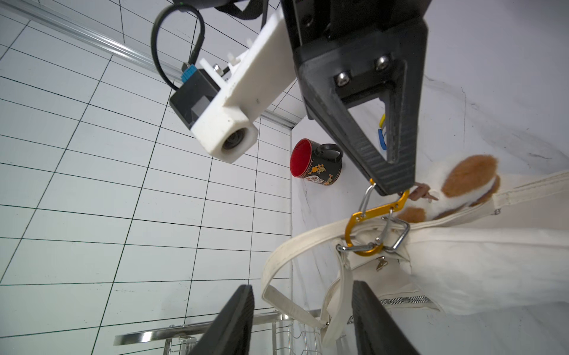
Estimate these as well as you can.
| est. length of the black mug at (315,159) | 13.9 cm. |
| the black mug at (315,159) width across | 9.1 cm. |
